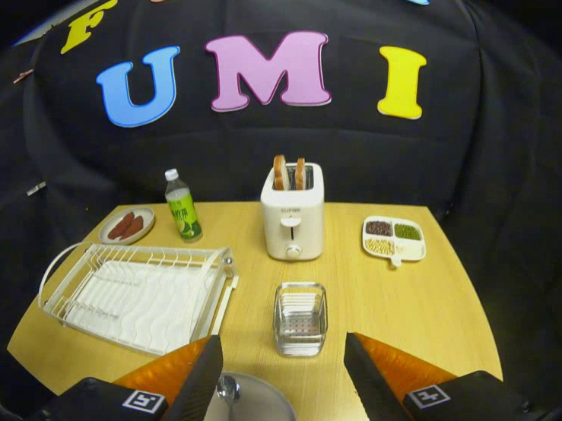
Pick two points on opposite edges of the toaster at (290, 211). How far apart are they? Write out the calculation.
Actual size ≈ 11.4 cm
Edges: (262, 211), (323, 211)
Size in pixels = 323 - 262 = 61 px
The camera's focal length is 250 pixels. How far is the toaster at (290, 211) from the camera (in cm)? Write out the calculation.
Distance from the camera = focal length × actual size / size in pixels = 250 × 11.4 / 61 = 46.7 cm
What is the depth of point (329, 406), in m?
0.27
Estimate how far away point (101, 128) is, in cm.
62.4
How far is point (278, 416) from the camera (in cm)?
26.2
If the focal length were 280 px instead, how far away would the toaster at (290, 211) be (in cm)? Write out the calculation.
Distance from the camera = focal length × actual size / size in pixels = 280 × 11.4 / 61 = 52.3 cm
